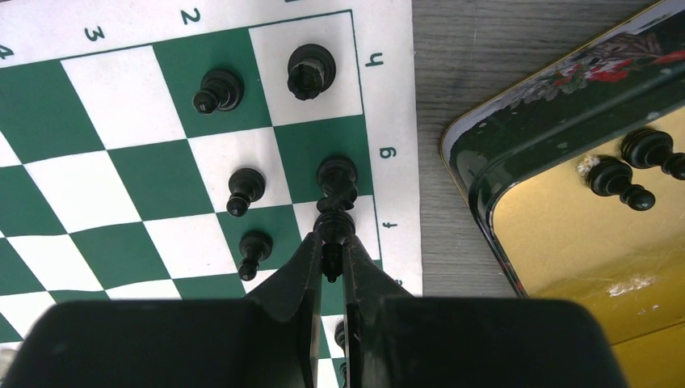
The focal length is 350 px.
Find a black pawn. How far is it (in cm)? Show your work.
Position in the image: (245, 182)
Endpoints: (226, 207), (258, 173)
Apparent span = √((258 - 226)² + (207 - 173)²) = 47 px
Real span ≈ 2.0 cm
Distance = focal length · real span / apparent span = 350 · 2.0 / 47 = 14.9 cm
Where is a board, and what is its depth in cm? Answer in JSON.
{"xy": [119, 230], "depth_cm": 17.0}
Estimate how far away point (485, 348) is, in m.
0.03
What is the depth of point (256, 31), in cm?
12.4
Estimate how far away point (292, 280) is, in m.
0.09
